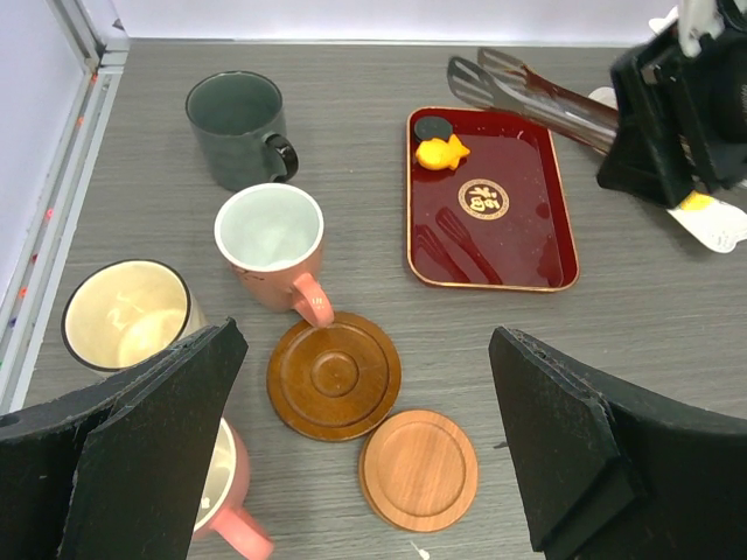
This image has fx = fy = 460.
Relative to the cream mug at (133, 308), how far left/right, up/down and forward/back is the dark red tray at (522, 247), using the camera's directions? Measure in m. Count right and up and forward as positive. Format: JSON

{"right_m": 0.345, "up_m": 0.056, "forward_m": 0.101}

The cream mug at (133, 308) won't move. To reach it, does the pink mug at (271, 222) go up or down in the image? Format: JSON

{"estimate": "down"}

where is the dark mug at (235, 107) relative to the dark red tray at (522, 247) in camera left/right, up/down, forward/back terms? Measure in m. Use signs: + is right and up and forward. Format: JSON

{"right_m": -0.294, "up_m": 0.144, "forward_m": 0.001}

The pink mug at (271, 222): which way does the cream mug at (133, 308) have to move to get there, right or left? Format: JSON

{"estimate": "right"}

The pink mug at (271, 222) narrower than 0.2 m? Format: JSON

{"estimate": true}

